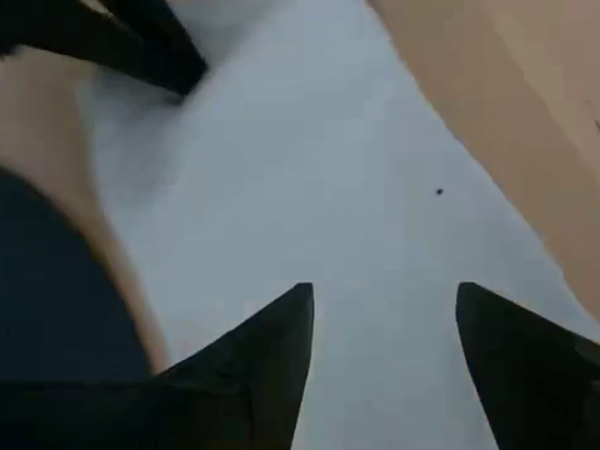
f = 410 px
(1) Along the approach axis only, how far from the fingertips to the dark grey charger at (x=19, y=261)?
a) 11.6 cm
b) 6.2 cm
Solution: b
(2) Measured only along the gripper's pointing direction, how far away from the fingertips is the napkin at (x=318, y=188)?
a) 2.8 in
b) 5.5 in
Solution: a
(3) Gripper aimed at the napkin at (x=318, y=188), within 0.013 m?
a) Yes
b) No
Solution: b
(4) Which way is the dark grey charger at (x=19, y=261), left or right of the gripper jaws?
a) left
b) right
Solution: a
